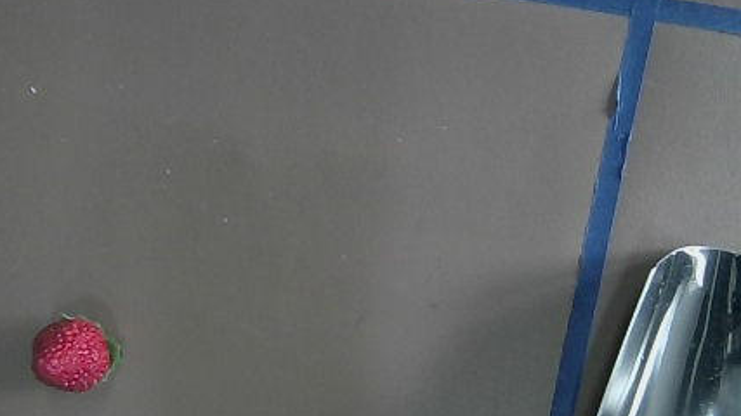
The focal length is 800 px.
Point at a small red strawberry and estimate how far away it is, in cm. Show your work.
Pixel: (77, 357)
Edge pixels: (45, 382), (99, 328)
Size in the image = sqrt((99 - 45)^2 + (382 - 328)^2) = 76 px
Real size ≈ 3.0 cm
Distance from the camera = focal length * real size / size in the image = 800 * 3.0 / 76 = 31.6 cm
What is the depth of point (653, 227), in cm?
33.6
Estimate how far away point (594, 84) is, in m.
0.33
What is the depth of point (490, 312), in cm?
34.3
